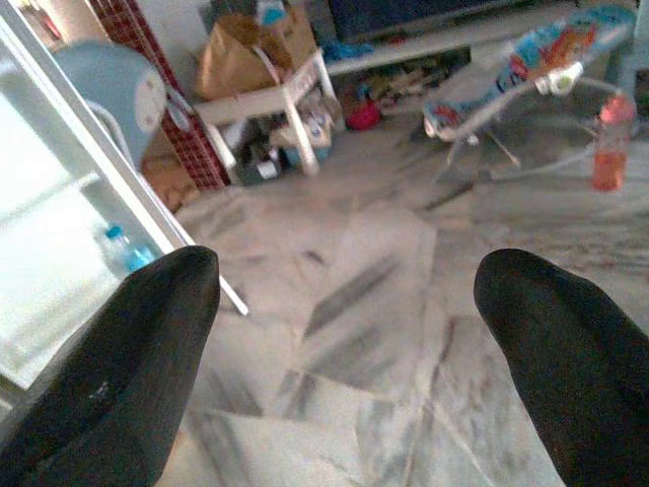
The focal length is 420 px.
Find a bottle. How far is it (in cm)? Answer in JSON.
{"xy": [616, 116], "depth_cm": 105.4}
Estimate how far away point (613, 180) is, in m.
1.173
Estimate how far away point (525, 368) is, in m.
0.082
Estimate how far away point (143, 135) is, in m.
1.052
